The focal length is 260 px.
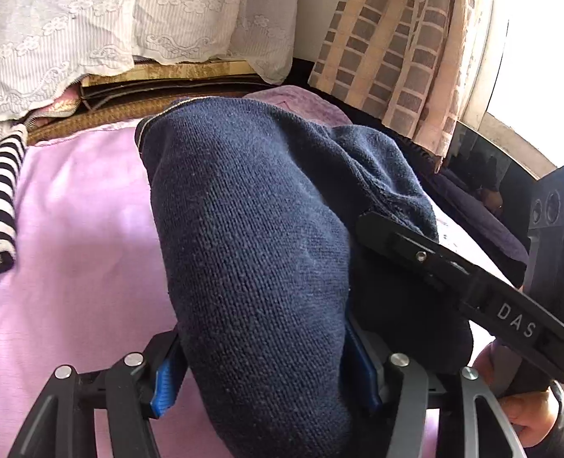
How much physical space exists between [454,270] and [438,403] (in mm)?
53

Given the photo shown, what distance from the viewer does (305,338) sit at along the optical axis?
7.2 cm

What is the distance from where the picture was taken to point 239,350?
6.7 centimetres

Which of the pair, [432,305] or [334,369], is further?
[432,305]

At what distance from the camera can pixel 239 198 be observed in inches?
3.40

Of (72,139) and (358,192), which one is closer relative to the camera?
(358,192)

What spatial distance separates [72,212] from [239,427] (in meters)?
0.279

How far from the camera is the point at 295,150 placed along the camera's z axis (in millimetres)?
128

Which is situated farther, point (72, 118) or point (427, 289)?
point (72, 118)

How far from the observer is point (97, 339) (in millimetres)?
139

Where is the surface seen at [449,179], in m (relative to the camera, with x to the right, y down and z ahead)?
(0.507, -0.156, 0.644)

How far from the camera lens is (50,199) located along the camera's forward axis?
0.210 m

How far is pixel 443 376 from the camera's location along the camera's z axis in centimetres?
6.8

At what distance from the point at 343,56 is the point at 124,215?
531mm

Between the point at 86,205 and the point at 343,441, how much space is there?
30.8 centimetres

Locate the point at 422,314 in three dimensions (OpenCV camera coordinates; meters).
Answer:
(0.071, 0.041, 0.109)

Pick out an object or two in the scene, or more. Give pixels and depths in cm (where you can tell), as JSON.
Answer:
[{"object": "navy sweater", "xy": [253, 242], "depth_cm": 8.1}, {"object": "lace curtain", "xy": [61, 38]}, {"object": "pink bedsheet", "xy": [73, 263], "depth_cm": 17.6}]

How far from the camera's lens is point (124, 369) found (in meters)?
0.062
